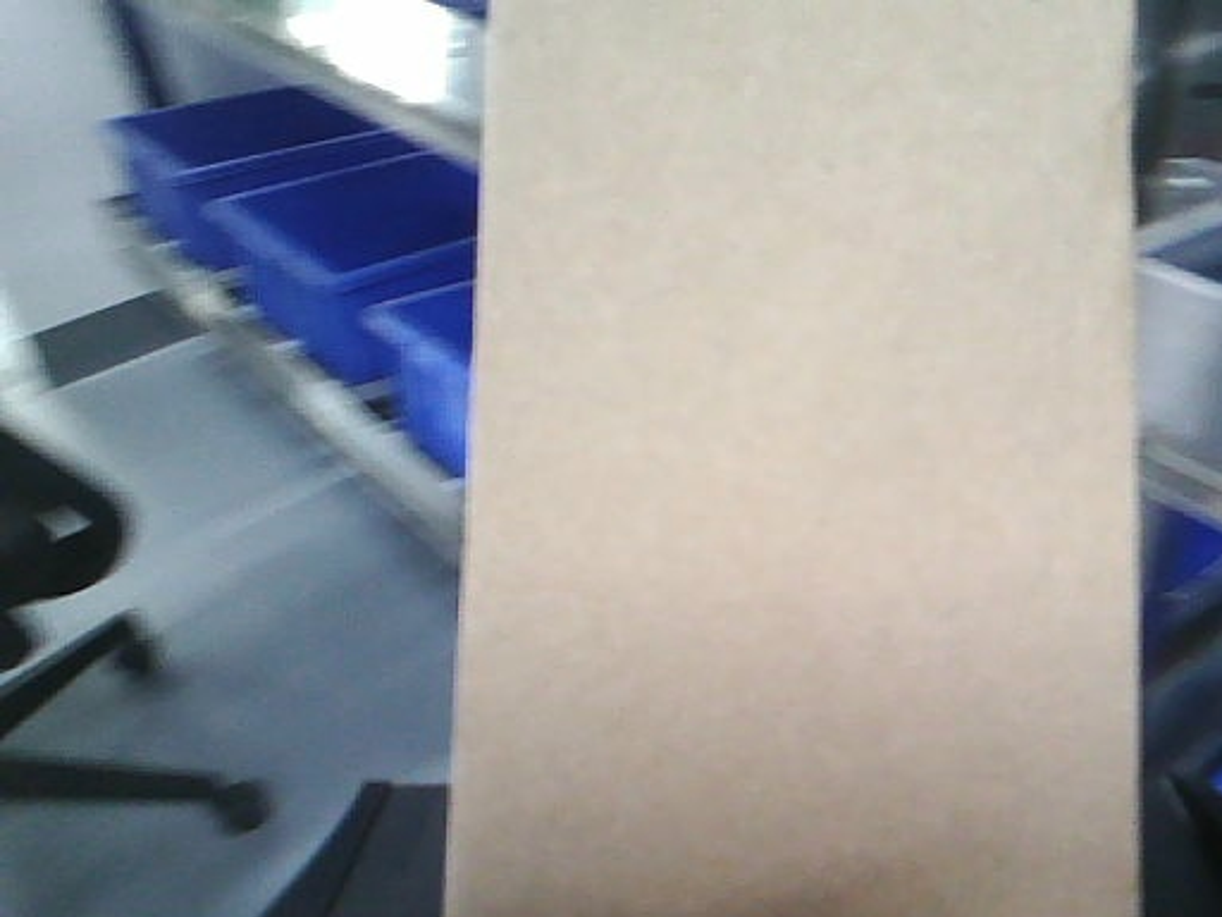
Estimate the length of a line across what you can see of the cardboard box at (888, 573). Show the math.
True span: about 4.8 cm
Edge pixels: (464, 573), (1134, 573)
Span in pixels = 1134 - 464 = 670 px
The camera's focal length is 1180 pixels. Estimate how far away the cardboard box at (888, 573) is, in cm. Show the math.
Distance from the camera = focal length * true span / span in pixels = 1180 * 4.8 / 670 = 8.5 cm
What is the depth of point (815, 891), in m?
0.082
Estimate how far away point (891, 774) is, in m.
0.083
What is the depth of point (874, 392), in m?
0.084
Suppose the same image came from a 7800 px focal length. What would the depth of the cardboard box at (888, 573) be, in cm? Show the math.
Distance from the camera = focal length * true span / span in pixels = 7800 * 4.8 / 670 = 55.9 cm
